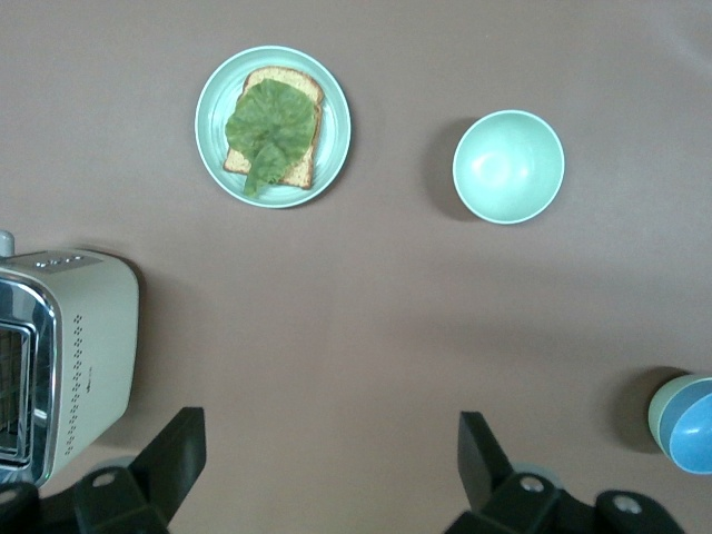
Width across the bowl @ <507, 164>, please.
Roughly 132 mm.

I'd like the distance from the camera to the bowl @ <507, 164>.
The depth is 560 mm.

